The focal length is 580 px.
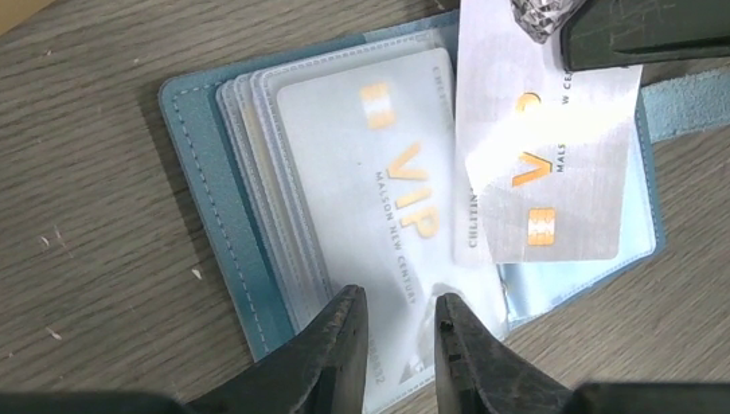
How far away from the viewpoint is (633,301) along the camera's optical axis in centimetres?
22.1

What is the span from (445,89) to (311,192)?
49 millimetres

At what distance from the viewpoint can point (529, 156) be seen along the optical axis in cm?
16.6

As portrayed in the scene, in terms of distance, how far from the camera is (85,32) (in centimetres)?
13.9

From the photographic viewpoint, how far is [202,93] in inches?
5.73

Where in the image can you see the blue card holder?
[200, 149]

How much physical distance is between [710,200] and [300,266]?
18.6cm

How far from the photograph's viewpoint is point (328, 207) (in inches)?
5.88

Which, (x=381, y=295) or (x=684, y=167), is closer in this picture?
(x=381, y=295)

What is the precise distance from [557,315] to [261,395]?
0.152 metres

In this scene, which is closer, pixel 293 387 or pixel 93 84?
pixel 293 387

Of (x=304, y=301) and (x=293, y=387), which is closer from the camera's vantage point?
(x=293, y=387)

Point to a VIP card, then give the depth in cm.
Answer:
(375, 175), 15.4 cm

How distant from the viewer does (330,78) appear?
5.82 inches

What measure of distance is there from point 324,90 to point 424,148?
0.106 feet

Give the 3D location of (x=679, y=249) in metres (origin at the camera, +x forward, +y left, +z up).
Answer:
(0.230, -0.130, -0.017)

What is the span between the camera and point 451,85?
0.164 meters

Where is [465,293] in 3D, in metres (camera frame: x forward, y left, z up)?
(0.169, -0.030, -0.026)

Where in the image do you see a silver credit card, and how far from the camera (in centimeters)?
(551, 175), 16.7 centimeters

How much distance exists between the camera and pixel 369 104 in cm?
15.3
